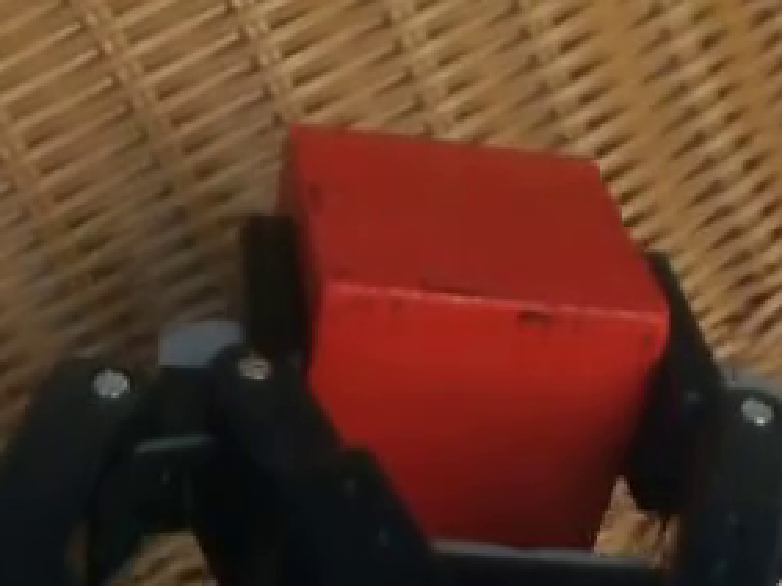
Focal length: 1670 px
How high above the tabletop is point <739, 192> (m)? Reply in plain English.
It's 0.000 meters up.
